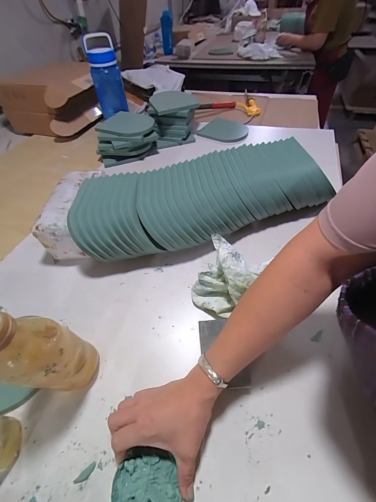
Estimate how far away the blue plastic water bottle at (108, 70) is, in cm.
83.4
